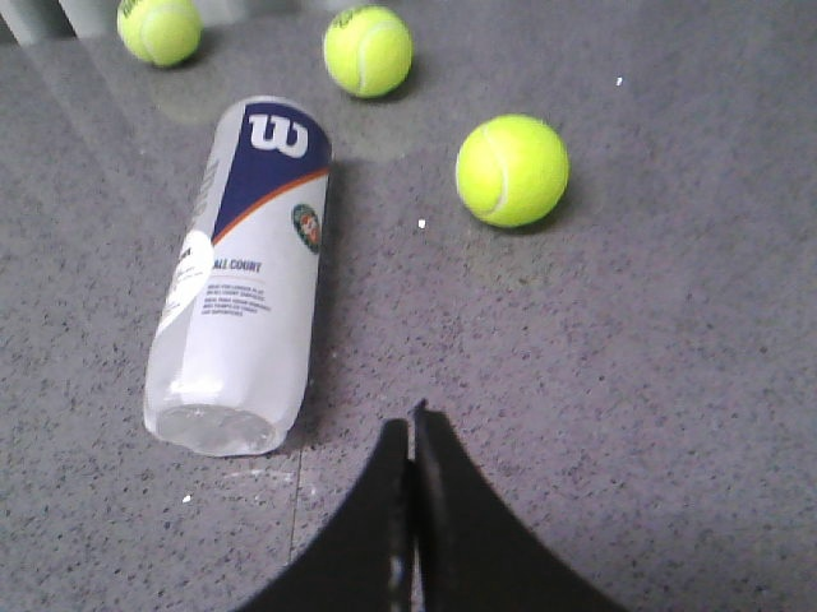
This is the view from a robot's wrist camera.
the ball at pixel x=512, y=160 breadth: 6.4 cm.
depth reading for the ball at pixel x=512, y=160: 34.4 cm.
